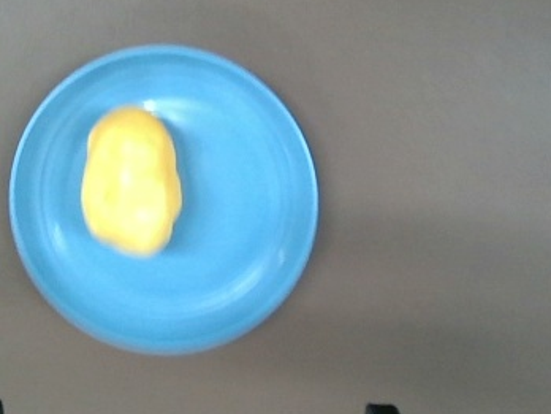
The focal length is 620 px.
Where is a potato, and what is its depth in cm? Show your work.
Position in the image: (133, 181)
Edge pixels: (131, 107), (131, 254)
Size in the image = 254 - 107 = 147 px
Real size ~ 9.1 cm
Distance = focal length * real size / size in the image = 620 * 9.1 / 147 = 38.4 cm
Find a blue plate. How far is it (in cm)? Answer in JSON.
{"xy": [243, 272], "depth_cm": 41.7}
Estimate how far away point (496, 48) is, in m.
0.406
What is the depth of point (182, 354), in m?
0.435
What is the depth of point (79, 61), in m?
0.405
